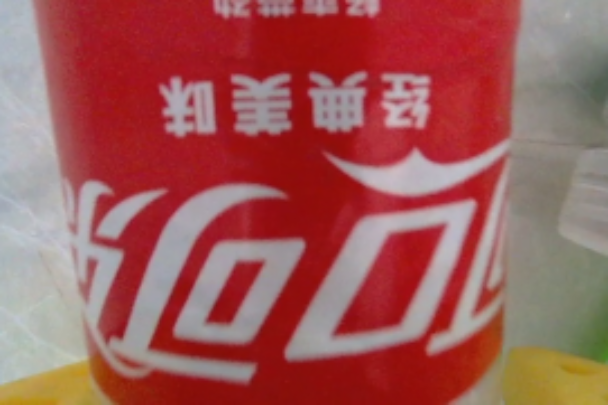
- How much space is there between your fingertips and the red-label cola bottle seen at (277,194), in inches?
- 2.6 in.
